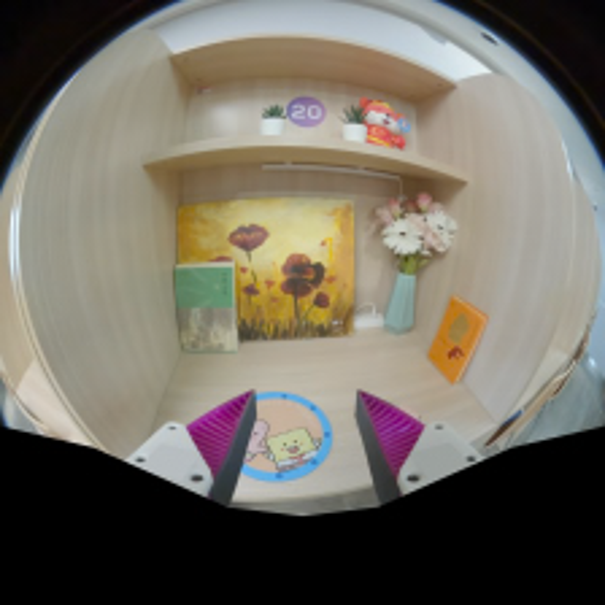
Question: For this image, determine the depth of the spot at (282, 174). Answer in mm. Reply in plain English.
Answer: The estimated depth of the spot at (282, 174) from the camera is 599 millimeters.

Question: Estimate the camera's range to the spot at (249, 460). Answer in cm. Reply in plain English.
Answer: The spot at (249, 460) appears at a camera distance of 33.5 centimeters.

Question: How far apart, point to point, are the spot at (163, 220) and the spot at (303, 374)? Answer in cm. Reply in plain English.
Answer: Measured point to point, the spot at (163, 220) and the spot at (303, 374) are 51.0 centimeters apart.

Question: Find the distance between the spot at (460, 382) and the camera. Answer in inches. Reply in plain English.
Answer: The spot at (460, 382) appears at a camera distance of 19.3 inches.

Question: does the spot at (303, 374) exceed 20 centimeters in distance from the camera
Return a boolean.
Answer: True

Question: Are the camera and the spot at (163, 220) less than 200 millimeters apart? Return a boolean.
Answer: False

